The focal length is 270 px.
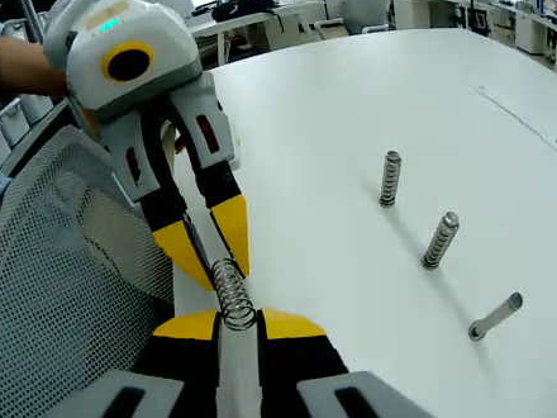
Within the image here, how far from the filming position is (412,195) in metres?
0.26

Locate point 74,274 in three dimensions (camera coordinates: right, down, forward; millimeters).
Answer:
(-184, 66, 188)

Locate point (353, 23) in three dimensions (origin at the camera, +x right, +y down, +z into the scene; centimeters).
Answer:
(74.3, -162.1, 190.8)

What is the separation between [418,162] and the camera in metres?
0.29

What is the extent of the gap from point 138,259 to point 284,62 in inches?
22.25

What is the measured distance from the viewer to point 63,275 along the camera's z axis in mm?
176

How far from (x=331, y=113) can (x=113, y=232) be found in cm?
34.6

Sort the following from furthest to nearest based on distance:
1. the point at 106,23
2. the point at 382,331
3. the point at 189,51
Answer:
the point at 382,331
the point at 189,51
the point at 106,23

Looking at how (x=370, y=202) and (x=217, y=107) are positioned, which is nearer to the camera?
(x=217, y=107)

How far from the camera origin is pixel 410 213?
0.803ft

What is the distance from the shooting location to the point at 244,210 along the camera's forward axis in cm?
15.4

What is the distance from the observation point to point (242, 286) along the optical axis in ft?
0.47

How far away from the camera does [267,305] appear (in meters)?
0.21

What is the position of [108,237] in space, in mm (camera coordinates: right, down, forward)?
(-182, 35, 246)

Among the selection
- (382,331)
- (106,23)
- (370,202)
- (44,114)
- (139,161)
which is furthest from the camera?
(44,114)

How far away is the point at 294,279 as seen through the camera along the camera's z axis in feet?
0.73

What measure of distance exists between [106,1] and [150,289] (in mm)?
268

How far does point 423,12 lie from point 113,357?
420.8 cm

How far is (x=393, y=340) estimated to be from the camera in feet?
0.56

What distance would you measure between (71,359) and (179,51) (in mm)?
235

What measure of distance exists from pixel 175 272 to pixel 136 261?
6.5cm

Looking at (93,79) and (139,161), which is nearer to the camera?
(93,79)

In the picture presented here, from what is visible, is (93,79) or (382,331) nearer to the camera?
(93,79)
